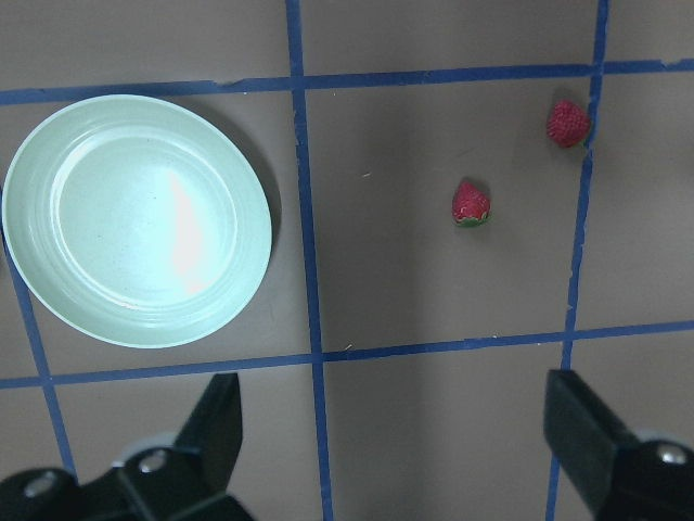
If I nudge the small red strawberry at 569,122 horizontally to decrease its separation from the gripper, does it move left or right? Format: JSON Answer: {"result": "left"}
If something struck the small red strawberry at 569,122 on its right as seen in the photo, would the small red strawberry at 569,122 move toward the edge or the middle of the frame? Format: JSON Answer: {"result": "the middle"}
